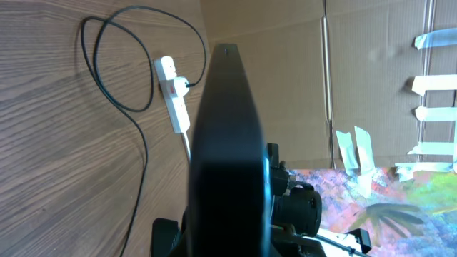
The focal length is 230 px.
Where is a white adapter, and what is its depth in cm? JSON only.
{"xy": [173, 83], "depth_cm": 58.1}
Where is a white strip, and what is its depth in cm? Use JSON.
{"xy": [433, 148], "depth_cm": 85.5}
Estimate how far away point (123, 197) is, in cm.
46.0
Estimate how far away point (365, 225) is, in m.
1.039
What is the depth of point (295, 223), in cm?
27.3
